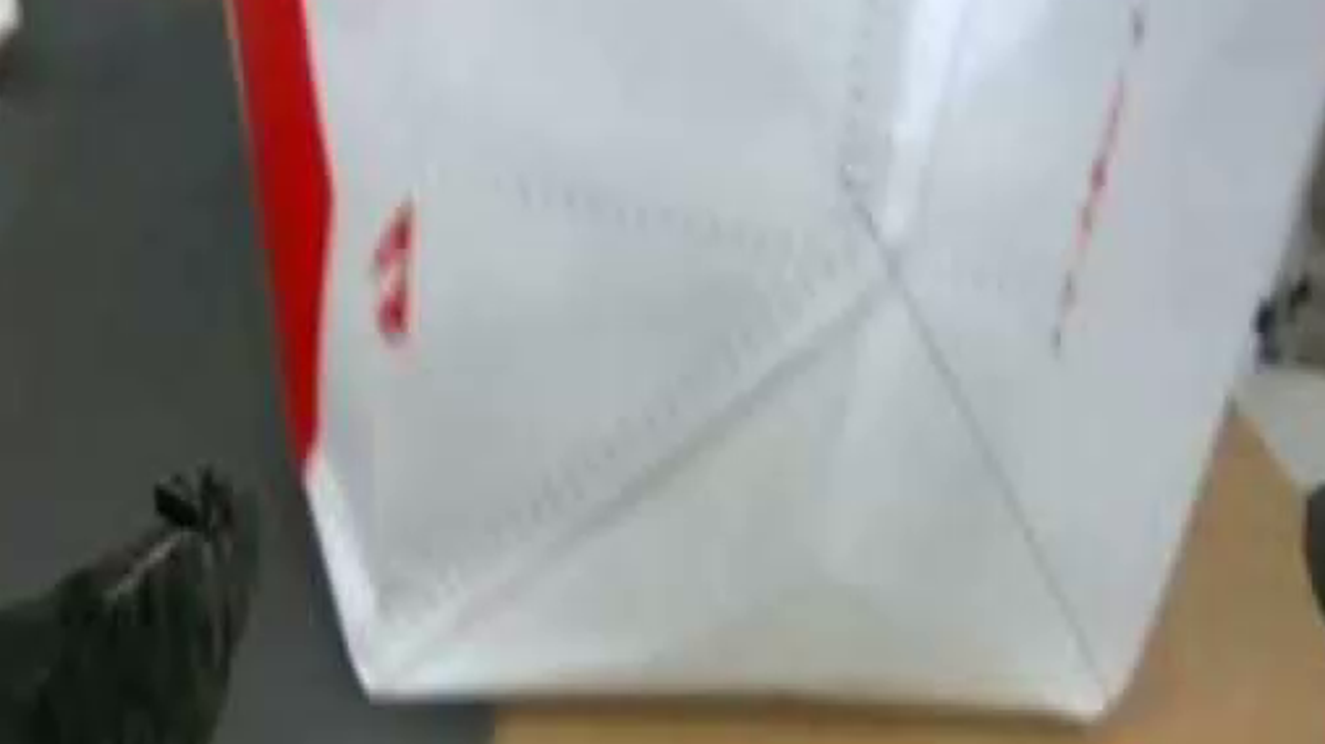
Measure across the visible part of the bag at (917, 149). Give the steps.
Physical size ≈ 25.0 cm
Endpoints: (255, 149), (1313, 149)
Size in the image = 1313 - 255 = 1058 px
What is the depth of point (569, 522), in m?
0.30
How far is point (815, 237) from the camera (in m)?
0.28
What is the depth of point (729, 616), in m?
0.32
